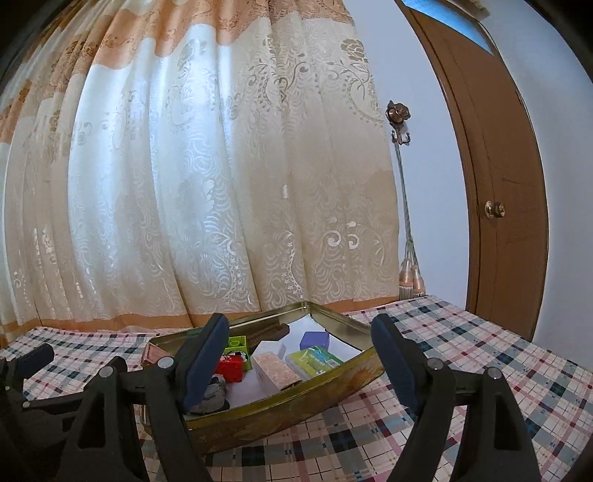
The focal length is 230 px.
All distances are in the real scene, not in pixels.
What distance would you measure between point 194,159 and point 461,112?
815 millimetres

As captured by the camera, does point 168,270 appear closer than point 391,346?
No

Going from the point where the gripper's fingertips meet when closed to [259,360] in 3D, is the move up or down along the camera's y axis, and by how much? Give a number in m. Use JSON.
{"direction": "down", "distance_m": 0.085}

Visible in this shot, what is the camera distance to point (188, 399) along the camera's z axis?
6.0 cm

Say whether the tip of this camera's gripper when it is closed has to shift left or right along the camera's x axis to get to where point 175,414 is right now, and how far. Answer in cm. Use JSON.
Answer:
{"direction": "left", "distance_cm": 3.8}

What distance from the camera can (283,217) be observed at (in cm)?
40.4

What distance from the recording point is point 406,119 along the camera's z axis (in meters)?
0.447

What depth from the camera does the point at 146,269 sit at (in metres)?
0.376

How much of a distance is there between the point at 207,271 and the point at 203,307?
81mm

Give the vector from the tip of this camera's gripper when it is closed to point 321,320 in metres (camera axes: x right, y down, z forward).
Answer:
(0.038, 0.078, 0.259)

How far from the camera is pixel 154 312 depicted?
400 millimetres

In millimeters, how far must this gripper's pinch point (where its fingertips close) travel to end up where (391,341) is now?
58

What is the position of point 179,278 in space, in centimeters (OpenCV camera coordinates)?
(-24.1, 4.6, 41.1)

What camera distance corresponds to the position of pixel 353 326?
0.315 meters

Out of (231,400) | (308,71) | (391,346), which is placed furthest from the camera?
(308,71)

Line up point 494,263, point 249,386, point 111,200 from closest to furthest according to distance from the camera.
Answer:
point 249,386 < point 111,200 < point 494,263

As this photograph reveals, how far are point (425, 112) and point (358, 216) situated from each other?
43.3 centimetres

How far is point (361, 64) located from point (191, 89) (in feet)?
1.181

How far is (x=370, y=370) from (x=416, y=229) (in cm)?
40.9

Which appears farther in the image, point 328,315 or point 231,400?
point 328,315

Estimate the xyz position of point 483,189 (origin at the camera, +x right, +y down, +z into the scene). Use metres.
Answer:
(0.602, -0.217, 0.542)

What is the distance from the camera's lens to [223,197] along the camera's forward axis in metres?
0.377

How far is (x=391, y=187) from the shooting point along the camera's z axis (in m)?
0.418

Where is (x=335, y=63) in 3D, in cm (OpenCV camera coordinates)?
(7.5, -40.0, 34.4)

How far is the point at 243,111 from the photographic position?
15.12 inches

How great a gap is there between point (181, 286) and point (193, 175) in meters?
0.218

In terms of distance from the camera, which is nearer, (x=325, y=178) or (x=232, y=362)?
(x=232, y=362)
